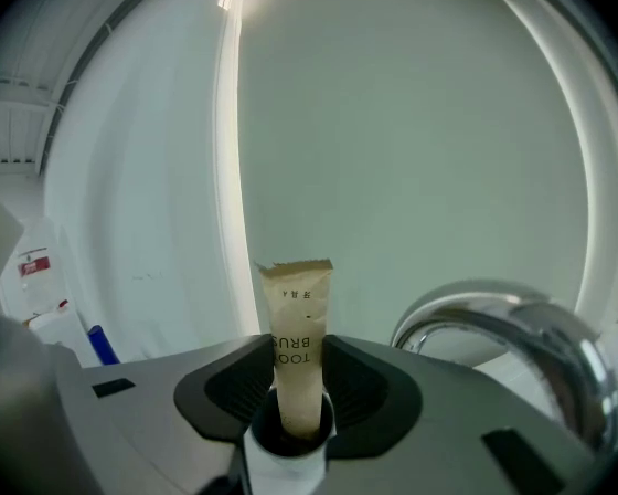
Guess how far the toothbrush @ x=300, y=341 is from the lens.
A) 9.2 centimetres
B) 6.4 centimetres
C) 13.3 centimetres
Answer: A) 9.2 centimetres
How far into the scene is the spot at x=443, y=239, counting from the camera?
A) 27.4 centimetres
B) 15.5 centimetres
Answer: A) 27.4 centimetres
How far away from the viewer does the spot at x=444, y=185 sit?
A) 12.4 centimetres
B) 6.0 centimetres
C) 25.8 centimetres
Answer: C) 25.8 centimetres
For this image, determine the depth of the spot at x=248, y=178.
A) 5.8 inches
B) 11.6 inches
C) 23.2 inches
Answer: B) 11.6 inches
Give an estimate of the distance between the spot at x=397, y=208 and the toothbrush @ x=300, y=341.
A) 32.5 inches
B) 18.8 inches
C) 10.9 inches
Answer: C) 10.9 inches
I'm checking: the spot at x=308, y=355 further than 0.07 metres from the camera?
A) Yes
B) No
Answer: A) Yes
